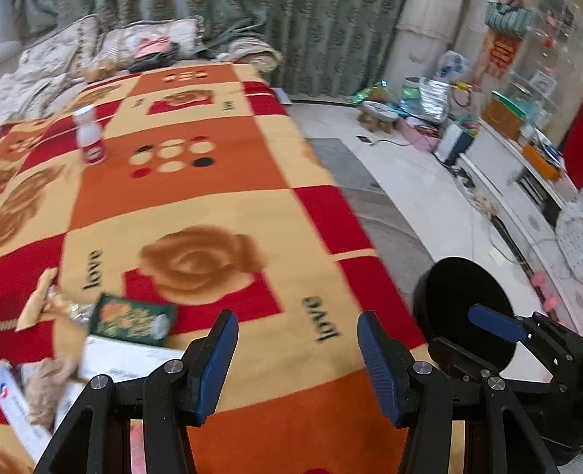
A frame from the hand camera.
the spot at (446, 109) vs the spot at (160, 416) depth delta = 60in
lens-to-spot at (347, 332) distance = 10in
closer one (the spot at (238, 192), the spot at (127, 119)) = the spot at (238, 192)
